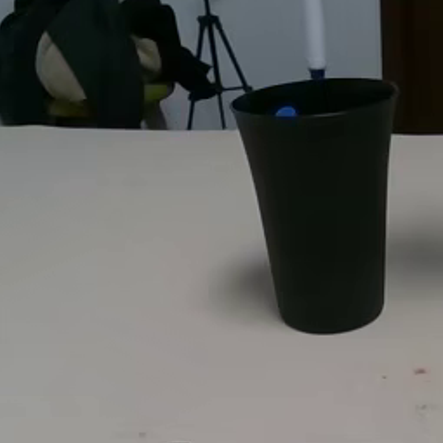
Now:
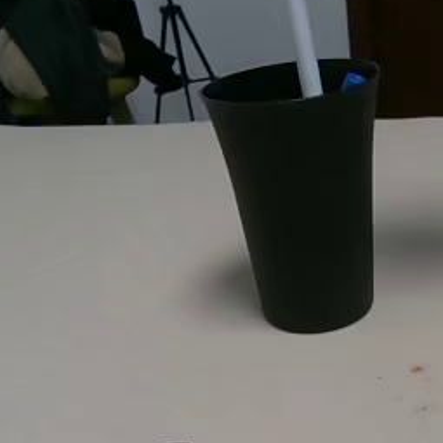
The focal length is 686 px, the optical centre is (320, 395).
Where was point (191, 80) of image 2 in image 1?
[225, 89]
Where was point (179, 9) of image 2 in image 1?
[217, 19]
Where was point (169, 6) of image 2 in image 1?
[207, 15]
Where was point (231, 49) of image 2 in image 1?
[265, 60]
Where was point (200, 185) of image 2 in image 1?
[227, 190]
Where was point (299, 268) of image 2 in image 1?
[314, 272]
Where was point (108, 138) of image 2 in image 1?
[142, 141]
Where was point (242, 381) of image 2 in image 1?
[255, 375]
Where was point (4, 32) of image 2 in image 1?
[46, 35]
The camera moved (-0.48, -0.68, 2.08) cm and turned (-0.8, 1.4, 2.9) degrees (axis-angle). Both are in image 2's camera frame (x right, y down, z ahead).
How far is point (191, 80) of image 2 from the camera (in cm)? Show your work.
In image 1: (225, 89)
Lens distortion: small
Corrected for the turn = (225, 89) rotated by (0.8, -1.4, -2.9) degrees = (191, 82)
Disparity in y = 82 − 80 = 2 px, too small to triangulate
Estimated depth ≈ 221.7 cm
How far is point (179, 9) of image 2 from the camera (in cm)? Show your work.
In image 1: (217, 19)
Lens distortion: too large to triangulate
Estimated depth ≈ 206.3 cm
